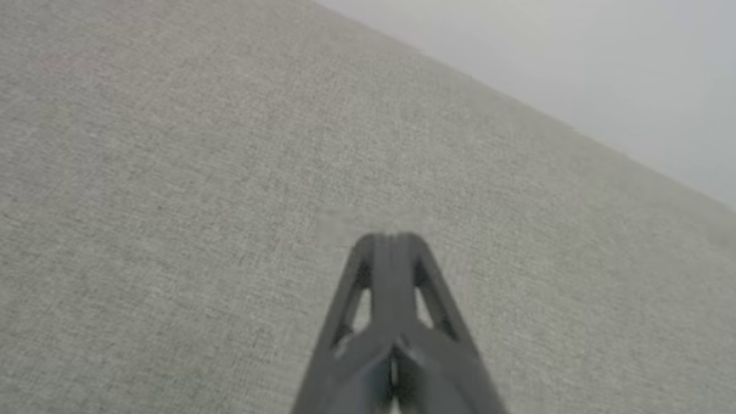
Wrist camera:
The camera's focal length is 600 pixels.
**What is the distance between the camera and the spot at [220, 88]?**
around 302 mm

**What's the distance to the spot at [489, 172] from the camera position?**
around 343 mm

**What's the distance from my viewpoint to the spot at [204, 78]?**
around 303 mm

